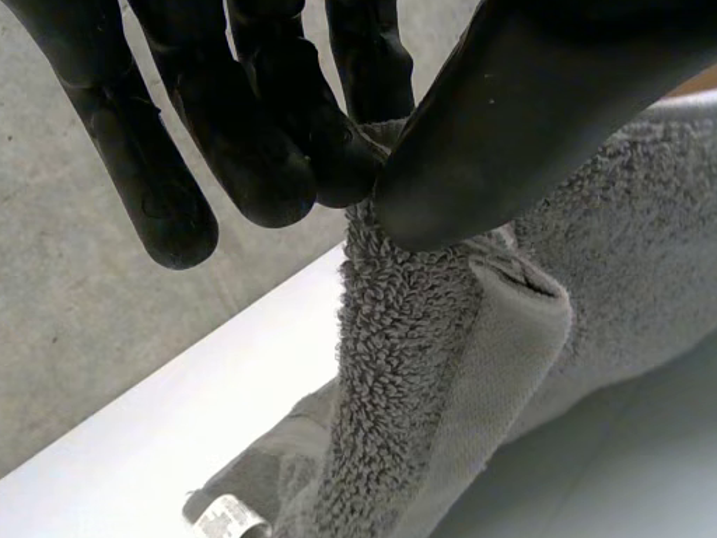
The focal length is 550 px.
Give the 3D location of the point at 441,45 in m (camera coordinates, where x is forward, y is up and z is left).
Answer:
(1.013, 0.415, -0.154)

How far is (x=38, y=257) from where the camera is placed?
1.979 feet

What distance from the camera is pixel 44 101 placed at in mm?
603

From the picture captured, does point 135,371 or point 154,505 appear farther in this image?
point 135,371

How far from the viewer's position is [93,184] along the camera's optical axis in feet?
2.093

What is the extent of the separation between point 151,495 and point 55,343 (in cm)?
24.9

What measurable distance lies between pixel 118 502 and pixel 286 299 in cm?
32.9

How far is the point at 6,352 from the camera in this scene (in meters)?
0.586

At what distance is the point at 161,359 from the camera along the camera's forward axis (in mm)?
693

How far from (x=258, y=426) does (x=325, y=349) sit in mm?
112

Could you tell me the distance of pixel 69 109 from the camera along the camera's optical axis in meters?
0.620

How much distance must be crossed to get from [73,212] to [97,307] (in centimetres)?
11.5

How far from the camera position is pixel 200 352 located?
686 mm

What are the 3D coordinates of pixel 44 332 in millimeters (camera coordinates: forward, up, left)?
(608, -72, 355)

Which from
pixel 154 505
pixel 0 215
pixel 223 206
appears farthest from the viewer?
pixel 223 206

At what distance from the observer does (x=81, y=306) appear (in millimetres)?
633

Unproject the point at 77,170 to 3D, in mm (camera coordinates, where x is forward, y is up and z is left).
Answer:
(628, 116, 328)

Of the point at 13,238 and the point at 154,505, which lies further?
the point at 13,238

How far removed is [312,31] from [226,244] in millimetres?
358

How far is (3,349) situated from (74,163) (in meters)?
0.222

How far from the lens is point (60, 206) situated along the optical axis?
61.7 cm

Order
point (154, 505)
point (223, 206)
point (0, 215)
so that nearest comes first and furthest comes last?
point (154, 505), point (0, 215), point (223, 206)
